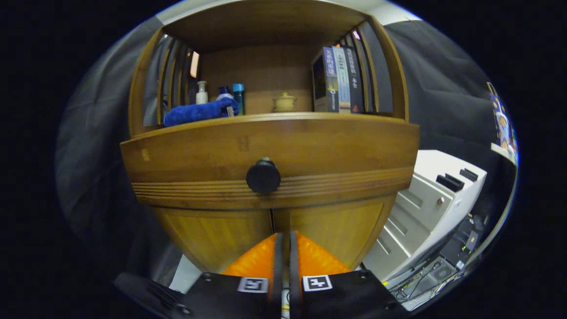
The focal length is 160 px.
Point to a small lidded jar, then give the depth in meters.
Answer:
[284,102], 0.540 meters

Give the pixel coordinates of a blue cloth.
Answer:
[195, 113]

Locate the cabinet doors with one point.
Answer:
[222, 230]

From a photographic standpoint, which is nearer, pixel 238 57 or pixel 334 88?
pixel 334 88

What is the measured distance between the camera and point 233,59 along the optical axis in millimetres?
560

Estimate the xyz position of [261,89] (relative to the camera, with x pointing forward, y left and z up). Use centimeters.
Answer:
(61.0, 9.4, 34.2)

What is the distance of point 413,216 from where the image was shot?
38.5cm

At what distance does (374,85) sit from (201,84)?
2.092 feet

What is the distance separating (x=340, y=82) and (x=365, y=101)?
101mm

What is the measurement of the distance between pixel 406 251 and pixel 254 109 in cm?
90.0

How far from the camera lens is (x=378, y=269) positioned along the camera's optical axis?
46.3 cm

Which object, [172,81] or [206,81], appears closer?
[172,81]

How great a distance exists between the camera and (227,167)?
15.4cm

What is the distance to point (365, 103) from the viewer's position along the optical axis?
423 millimetres

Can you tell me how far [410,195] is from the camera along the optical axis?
0.404m

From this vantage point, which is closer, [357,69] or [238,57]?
[357,69]

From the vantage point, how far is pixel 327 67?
1.284ft

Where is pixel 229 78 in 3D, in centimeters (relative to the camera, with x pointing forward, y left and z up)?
(58.7, 23.6, 40.9)

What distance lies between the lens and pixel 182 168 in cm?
15.0

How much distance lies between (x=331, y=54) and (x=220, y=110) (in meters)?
0.387
